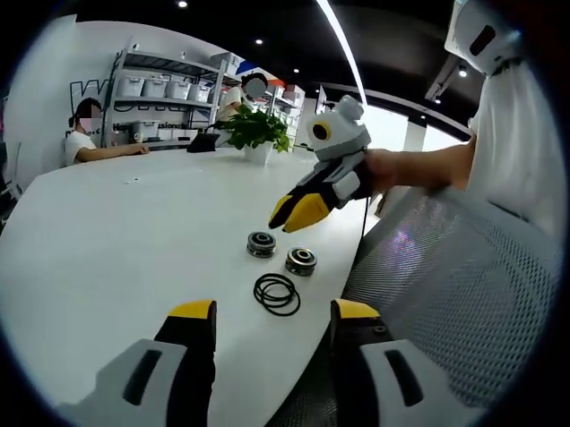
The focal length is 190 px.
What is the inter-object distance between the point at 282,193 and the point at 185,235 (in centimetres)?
33.9

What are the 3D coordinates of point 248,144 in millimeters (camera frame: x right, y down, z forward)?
(-183, -351, 908)

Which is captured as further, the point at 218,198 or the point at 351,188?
the point at 218,198

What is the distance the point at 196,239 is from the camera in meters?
0.262

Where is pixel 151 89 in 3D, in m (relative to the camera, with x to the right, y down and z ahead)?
(-1.501, -1.431, 1.400)

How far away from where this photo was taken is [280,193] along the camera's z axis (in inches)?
21.60

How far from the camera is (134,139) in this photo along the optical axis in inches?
63.03

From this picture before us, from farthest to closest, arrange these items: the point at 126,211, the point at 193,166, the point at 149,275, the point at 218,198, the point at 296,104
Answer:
the point at 296,104, the point at 193,166, the point at 218,198, the point at 126,211, the point at 149,275

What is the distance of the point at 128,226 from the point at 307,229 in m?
0.335

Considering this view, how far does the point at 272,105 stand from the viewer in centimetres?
343.0

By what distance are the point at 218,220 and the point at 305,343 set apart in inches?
10.07

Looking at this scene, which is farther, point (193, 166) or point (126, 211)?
point (193, 166)

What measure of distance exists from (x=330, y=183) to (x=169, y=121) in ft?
10.164

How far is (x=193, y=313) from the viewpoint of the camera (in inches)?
3.22

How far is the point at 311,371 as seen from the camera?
0.406 feet

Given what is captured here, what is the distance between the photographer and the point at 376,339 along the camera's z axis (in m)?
0.064

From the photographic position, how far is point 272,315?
0.173 m

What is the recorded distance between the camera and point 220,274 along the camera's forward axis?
0.690ft

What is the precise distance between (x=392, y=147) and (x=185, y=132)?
5295 mm

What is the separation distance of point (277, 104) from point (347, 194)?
4.729m

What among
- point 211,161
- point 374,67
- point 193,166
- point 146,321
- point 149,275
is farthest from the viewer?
point 374,67

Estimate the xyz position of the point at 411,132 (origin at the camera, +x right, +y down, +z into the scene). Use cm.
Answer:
(379.1, -241.3, 435.5)

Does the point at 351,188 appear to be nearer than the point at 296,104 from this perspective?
Yes
